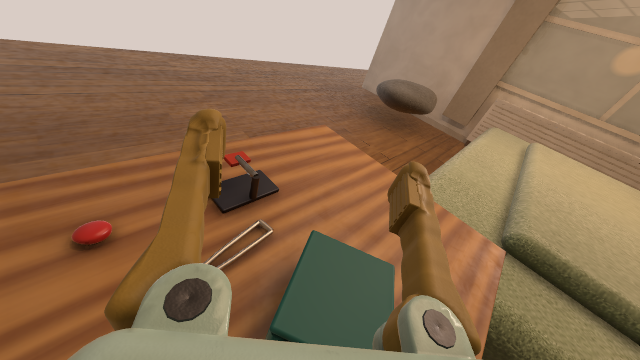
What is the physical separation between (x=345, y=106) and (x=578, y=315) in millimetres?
3166

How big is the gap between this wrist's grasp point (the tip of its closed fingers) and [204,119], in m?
0.061

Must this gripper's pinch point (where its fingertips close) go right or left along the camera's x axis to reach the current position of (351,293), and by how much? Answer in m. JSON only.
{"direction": "right", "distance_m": 0.037}

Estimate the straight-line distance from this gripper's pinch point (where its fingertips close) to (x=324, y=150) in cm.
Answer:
51.8

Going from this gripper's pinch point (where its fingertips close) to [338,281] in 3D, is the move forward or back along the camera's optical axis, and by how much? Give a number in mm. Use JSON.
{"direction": "forward", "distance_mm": 124}

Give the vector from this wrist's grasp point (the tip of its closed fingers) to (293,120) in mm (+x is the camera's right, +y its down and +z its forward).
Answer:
(-293, -650, 2395)

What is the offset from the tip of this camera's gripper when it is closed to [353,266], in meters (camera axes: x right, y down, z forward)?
(0.044, 0.120, 0.145)

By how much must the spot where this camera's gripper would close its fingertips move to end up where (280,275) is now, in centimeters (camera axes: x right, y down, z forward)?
(-5.5, 15.2, 19.6)

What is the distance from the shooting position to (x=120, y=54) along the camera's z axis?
257.1cm

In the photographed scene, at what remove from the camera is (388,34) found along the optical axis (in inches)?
158.22

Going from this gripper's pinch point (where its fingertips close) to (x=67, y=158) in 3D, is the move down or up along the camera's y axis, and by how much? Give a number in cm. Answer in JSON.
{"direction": "up", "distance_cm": 11.0}

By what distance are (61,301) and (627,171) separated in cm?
442.8

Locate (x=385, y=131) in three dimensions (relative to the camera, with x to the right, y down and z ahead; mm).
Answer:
(889, -658, 3083)

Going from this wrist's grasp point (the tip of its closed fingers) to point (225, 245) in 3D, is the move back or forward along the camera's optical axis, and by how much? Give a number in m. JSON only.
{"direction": "forward", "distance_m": 0.198}

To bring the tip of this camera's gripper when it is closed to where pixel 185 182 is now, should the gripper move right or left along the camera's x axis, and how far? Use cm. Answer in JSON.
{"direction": "left", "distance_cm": 4.5}

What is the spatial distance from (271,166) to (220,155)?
1.415 ft

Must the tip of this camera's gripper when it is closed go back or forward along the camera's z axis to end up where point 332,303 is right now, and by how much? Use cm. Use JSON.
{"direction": "forward", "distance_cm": 10.2}

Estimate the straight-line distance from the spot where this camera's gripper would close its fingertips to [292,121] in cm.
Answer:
247.0

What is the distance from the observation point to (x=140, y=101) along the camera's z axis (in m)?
1.958

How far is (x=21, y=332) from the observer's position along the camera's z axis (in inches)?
8.51
